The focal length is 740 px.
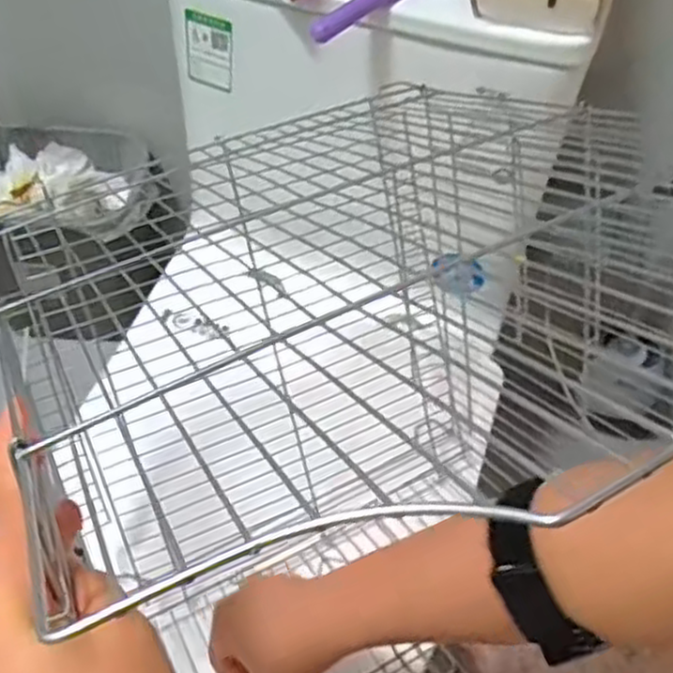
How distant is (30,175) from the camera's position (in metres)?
1.101

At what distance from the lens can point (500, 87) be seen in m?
0.584

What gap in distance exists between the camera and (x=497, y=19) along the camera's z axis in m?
0.552

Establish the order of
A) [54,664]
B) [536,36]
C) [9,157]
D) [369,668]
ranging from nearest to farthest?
[54,664], [369,668], [536,36], [9,157]

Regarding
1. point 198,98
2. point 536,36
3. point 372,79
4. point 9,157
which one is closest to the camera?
point 536,36

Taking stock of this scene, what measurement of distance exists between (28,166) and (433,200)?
0.759 m

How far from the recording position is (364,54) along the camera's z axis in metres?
0.605

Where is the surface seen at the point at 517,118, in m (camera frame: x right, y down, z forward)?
(0.131, -0.158, 0.535)

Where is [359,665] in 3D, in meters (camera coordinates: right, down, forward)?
(0.015, 0.218, 0.494)

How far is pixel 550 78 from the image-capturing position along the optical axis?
56.2 cm

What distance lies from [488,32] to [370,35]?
0.307 feet

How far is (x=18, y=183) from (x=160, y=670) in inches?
40.22

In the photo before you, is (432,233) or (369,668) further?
(432,233)

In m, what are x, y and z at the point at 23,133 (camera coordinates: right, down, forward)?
(-0.468, -0.304, 1.108)

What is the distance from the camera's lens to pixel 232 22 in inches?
24.61

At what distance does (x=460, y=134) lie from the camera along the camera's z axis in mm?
547

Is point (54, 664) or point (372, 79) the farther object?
point (372, 79)

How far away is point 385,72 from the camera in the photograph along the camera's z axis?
24.02 inches

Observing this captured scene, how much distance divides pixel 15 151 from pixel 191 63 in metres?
0.558

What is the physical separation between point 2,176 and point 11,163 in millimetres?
24

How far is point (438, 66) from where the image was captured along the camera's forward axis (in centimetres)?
59.3

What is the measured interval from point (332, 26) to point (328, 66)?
90 mm
